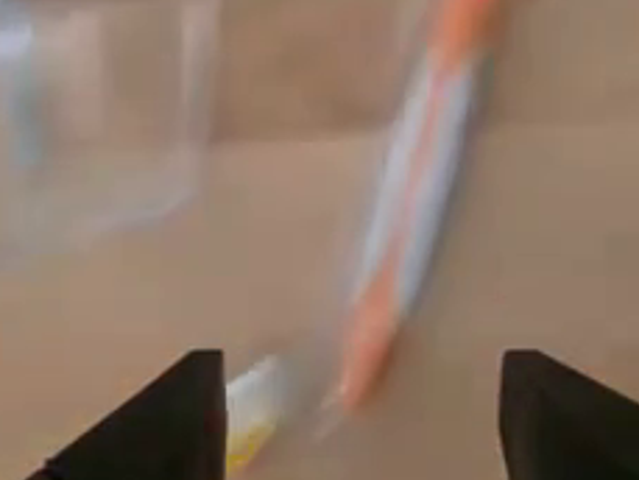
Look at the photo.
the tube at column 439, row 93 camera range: 182 millimeters.
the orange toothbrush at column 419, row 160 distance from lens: 185 millimeters.
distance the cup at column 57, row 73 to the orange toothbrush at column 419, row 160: 89 millimeters.
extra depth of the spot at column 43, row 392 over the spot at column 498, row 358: 41 millimeters.
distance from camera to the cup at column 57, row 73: 211 millimeters.
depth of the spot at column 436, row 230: 187 millimeters.
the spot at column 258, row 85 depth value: 195 millimeters.
